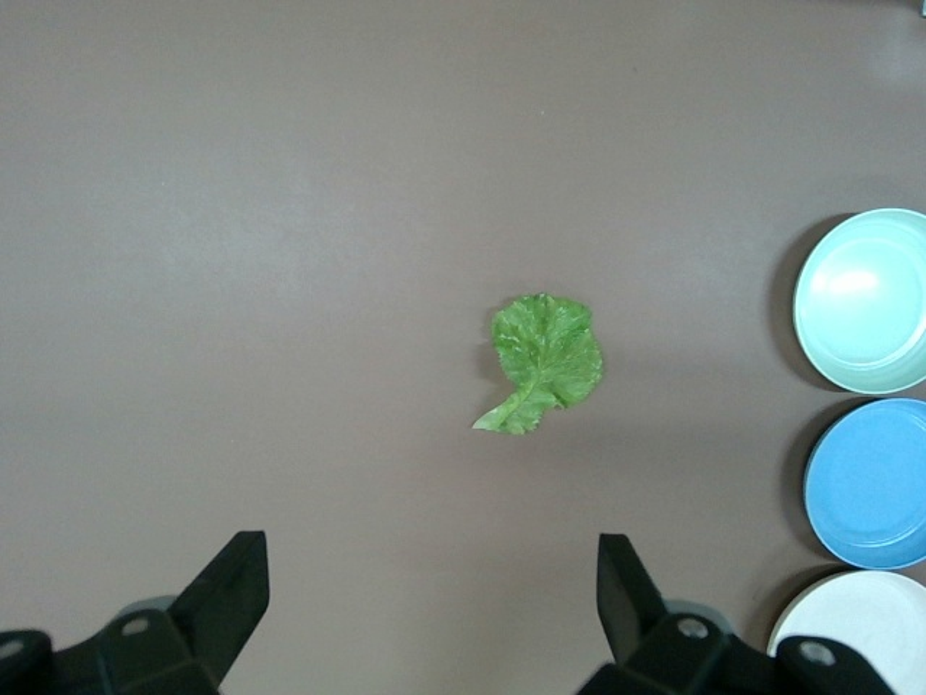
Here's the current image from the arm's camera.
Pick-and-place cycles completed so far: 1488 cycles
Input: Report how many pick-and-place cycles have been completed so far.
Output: So far, 1488 cycles have been completed.
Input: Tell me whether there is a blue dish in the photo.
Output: Yes, there is a blue dish on the right side.
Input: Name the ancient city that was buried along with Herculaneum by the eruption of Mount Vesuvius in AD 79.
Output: The city was Pompeii.
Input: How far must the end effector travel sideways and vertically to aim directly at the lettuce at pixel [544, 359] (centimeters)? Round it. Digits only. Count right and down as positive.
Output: 9, -2
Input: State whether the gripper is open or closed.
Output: The gripper is open.
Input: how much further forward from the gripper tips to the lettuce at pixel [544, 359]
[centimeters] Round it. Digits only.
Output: 43
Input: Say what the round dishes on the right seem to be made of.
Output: They seem to be made of plastic.
